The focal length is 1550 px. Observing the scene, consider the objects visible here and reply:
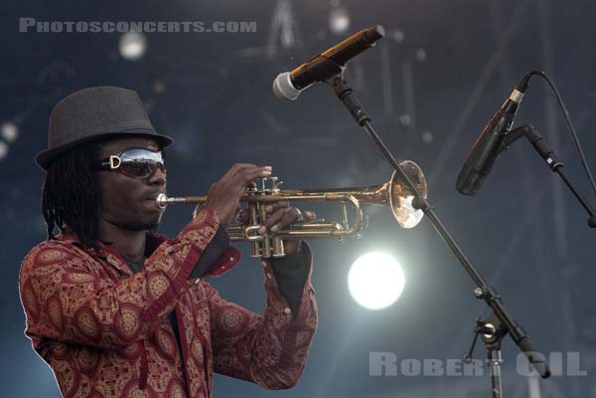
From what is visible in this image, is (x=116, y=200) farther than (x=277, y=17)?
No

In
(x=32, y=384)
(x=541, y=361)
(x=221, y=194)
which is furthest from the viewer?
(x=32, y=384)

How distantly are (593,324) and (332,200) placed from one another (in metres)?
7.86

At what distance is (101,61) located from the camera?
491 inches

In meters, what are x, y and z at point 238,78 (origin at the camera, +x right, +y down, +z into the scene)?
(-0.51, -1.04, 13.29)

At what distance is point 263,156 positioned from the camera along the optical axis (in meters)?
13.7

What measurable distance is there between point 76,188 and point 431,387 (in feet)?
26.9

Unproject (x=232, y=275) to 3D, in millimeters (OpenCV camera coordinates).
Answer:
(-590, 689, 14016)

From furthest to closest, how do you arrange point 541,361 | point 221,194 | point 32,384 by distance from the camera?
1. point 32,384
2. point 221,194
3. point 541,361

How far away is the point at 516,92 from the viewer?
17.6 feet

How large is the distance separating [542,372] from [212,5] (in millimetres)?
8998

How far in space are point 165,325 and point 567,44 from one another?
8.73 m

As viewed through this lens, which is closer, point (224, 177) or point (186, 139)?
point (224, 177)

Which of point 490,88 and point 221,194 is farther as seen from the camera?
point 490,88

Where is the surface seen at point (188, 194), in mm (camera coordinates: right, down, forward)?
(-955, -39, 13461)

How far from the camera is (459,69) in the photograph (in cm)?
1424

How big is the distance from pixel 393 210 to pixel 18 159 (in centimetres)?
699

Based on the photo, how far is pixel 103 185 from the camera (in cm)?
606

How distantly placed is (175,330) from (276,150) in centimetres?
788

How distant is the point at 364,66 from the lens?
1358 cm

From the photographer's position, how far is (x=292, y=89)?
194 inches

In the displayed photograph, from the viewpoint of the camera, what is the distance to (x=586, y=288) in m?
13.9

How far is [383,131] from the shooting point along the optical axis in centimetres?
1333
